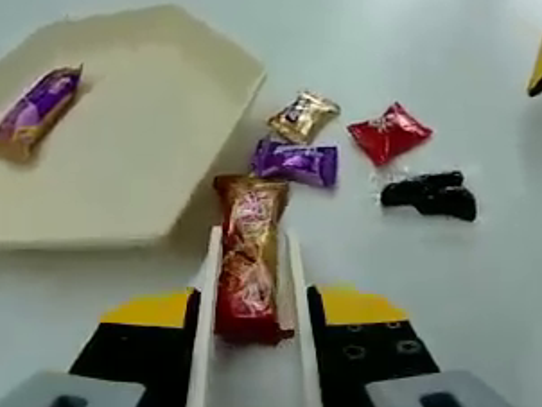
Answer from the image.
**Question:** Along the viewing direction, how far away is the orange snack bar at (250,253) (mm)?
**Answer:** 144 mm

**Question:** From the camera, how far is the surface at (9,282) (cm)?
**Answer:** 15.5 cm

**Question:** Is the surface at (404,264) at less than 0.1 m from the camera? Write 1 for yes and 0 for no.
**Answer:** 0

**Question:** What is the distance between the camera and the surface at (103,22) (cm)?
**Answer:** 23.9 cm

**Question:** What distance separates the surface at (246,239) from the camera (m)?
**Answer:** 0.151 m

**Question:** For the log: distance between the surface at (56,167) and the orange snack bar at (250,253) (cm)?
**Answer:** 12.8 cm

